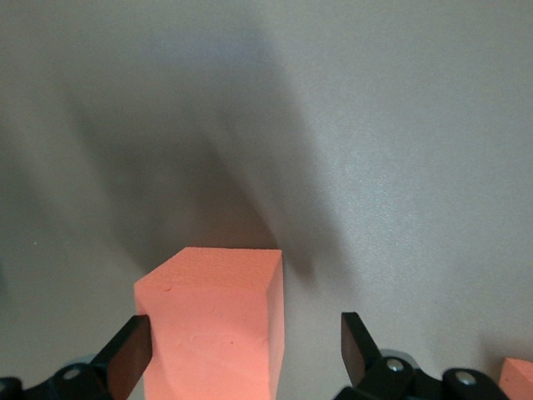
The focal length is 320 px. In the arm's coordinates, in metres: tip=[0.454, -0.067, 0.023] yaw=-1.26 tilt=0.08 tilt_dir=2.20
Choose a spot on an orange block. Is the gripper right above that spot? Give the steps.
Orange block: pixel (211, 302)
Where the gripper would land: (247, 318)
Offset right in the image: about -0.010 m
Offset up in the image: about 0.022 m
Image right, in the arm's axes = (cos(yaw), sin(yaw)) = (cos(-1.26), sin(-1.26)) = (0.306, -0.952)
Image up, in the arm's axes = (-sin(yaw), cos(yaw)) = (0.952, 0.306)
Move = offset right * image right + offset up * image up = -0.010 * (0.306, -0.952) + 0.022 * (0.952, 0.306) = (0.018, 0.016) m
Target = tip + move = (0.454, -0.067) + (0.018, 0.016) = (0.472, -0.051) m
Distance to move = sqrt(0.018^2 + 0.016^2) = 0.024 m
Lined up (within 0.02 m)? 0.024 >= 0.02, so no
